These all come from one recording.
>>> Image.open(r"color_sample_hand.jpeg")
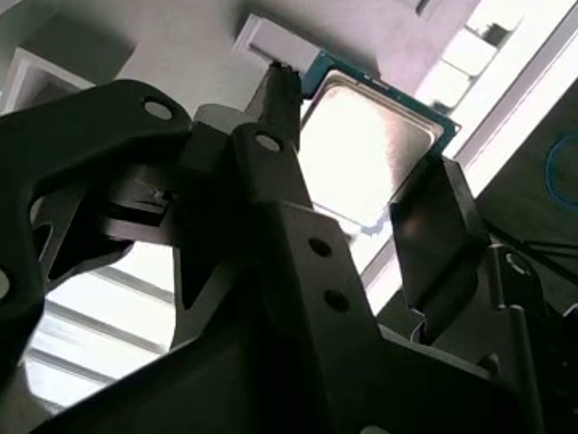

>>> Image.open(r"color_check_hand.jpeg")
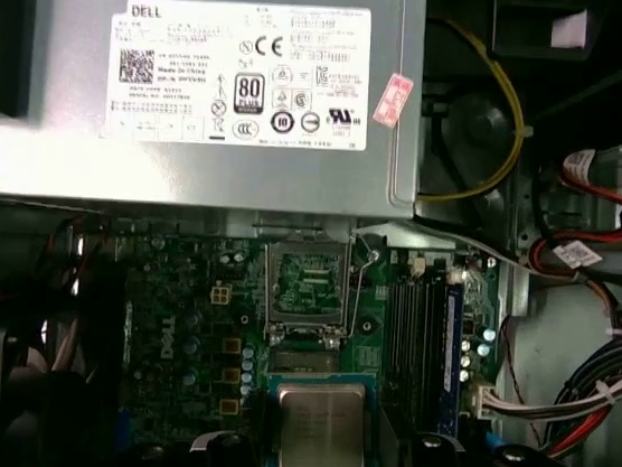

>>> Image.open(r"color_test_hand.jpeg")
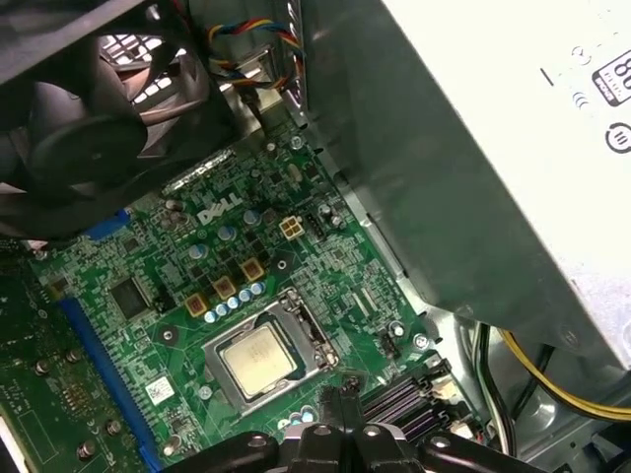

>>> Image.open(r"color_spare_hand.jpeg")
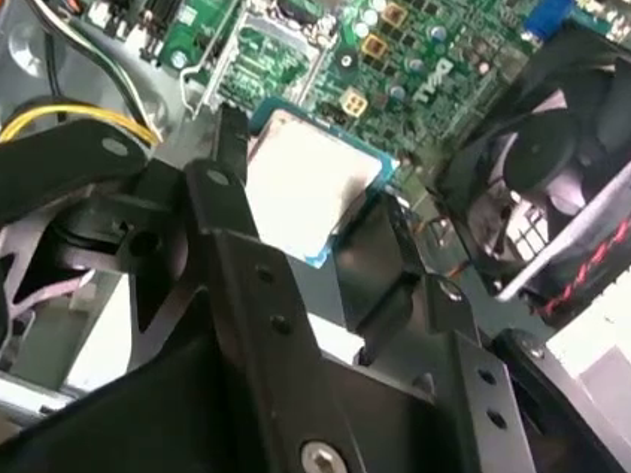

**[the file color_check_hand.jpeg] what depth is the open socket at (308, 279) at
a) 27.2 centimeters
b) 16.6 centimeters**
a

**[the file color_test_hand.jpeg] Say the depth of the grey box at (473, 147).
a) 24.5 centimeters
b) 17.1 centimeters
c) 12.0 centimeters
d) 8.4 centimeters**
d

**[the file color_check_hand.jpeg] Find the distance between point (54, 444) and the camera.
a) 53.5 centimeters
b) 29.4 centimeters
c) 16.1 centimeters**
c

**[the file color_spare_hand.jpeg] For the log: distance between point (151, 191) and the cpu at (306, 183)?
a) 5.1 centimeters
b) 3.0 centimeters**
a

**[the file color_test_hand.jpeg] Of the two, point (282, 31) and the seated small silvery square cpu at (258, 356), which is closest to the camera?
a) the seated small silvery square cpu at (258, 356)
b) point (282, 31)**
b

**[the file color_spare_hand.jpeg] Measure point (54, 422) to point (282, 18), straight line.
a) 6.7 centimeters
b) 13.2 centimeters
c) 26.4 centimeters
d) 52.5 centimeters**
c

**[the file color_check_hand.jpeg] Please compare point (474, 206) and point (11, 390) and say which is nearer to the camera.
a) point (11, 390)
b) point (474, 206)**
a

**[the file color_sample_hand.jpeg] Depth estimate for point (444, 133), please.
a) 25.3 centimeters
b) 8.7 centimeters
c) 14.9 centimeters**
c

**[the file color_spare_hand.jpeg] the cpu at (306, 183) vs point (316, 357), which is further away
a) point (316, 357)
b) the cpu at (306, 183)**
b

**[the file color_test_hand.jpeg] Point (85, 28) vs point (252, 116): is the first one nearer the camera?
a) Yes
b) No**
a

